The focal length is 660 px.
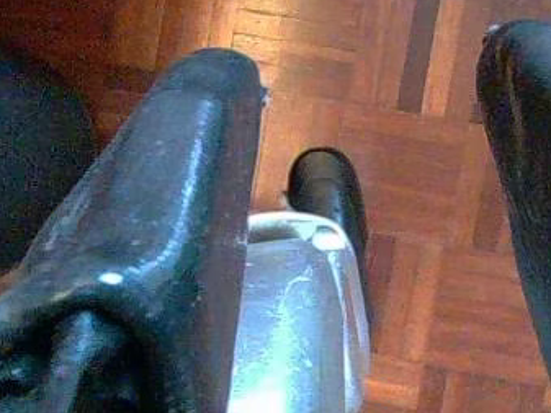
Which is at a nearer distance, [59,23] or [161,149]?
[161,149]

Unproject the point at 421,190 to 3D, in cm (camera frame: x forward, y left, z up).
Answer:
(66.0, -14.8, 1.6)

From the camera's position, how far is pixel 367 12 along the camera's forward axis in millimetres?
640

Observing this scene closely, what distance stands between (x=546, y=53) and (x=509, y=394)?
2.208 ft

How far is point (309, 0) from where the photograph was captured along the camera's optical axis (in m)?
0.649

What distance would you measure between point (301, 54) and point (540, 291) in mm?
608

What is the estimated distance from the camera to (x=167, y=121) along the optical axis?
0.069 m

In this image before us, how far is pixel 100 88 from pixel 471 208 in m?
0.405

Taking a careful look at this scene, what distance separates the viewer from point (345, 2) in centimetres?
64.3

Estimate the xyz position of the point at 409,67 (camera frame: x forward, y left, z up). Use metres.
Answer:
(0.642, -0.134, 0.140)

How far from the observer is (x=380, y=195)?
66.8 cm

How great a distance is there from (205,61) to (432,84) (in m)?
0.592

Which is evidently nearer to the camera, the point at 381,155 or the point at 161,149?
the point at 161,149

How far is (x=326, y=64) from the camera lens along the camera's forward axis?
0.657m

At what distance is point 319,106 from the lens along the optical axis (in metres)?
0.665

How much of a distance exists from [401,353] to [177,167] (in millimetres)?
663

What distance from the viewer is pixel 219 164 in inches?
2.64

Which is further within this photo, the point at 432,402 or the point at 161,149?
the point at 432,402

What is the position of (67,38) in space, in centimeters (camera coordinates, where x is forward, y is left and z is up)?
(70.3, 21.6, 17.7)

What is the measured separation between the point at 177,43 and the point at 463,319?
41.1cm

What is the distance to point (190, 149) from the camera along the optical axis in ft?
0.218
